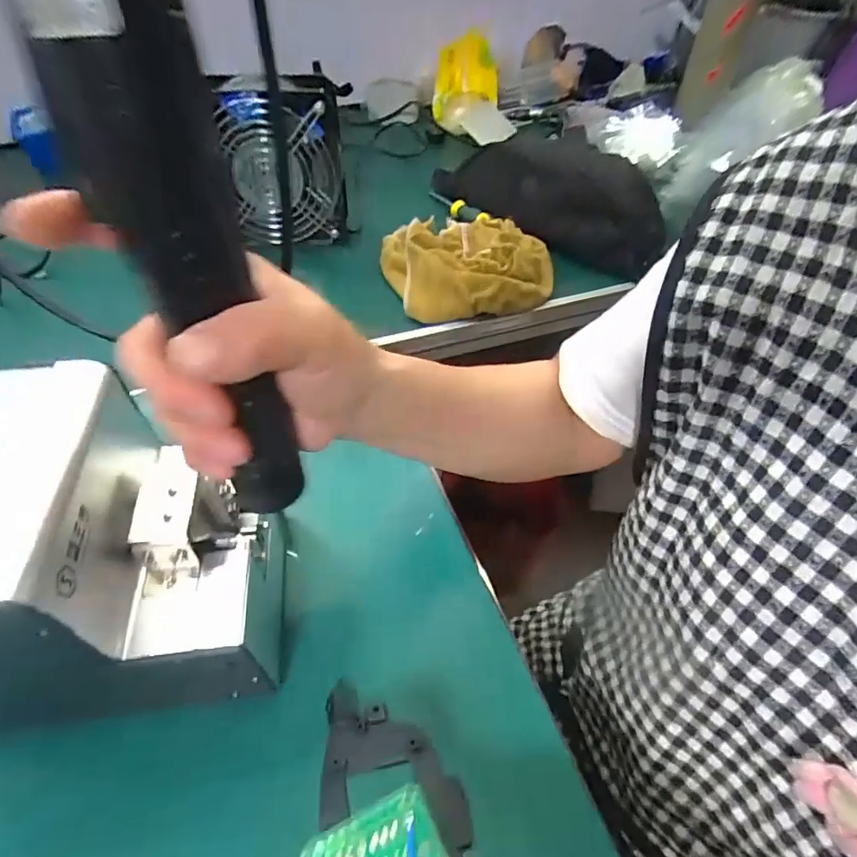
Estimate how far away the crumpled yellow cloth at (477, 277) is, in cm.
52.2
